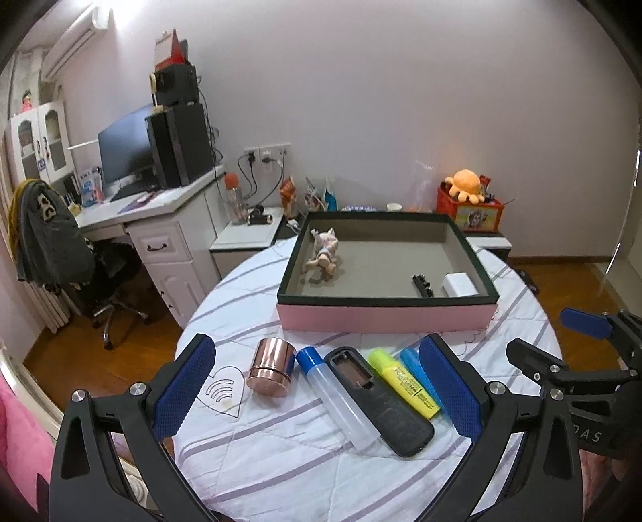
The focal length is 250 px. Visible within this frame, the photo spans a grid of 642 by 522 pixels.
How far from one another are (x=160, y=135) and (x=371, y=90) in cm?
96.2

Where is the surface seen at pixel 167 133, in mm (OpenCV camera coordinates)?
(-614, -541, 791)

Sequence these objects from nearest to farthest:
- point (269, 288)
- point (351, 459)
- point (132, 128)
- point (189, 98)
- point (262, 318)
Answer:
1. point (351, 459)
2. point (262, 318)
3. point (269, 288)
4. point (189, 98)
5. point (132, 128)

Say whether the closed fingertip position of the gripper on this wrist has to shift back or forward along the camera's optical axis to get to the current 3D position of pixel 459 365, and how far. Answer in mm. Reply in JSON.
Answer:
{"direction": "back", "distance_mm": 53}

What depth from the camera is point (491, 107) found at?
0.85 m

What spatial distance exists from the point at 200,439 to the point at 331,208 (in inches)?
42.10

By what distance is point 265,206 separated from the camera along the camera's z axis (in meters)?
1.31

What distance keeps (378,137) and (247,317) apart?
107.5cm

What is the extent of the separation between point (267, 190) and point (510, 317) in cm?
121.4

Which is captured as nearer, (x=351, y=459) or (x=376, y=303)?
(x=351, y=459)

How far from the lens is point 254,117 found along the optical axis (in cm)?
104.5

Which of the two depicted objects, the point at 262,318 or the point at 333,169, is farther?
the point at 333,169

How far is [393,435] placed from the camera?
0.18 metres

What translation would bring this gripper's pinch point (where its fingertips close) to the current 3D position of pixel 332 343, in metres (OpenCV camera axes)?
(0.021, 0.061, 0.158)

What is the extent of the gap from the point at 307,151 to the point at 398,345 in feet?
3.57

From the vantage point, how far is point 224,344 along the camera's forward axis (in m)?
0.29

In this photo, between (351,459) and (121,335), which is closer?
(351,459)

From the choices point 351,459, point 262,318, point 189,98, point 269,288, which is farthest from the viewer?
point 189,98

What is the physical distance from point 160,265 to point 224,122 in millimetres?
772

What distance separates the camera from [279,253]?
1.502 ft

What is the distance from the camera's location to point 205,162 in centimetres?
104.2

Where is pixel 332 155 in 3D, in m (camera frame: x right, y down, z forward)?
(0.085, -0.532, 1.136)

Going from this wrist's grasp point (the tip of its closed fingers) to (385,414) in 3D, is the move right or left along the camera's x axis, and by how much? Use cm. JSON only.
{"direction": "right", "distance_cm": 6.8}

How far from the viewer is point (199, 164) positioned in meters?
0.99

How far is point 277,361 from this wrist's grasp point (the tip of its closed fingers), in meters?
0.12

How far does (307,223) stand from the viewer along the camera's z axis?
44.7cm

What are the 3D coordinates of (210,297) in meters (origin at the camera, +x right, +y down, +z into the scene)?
(-0.170, 0.054, 0.374)
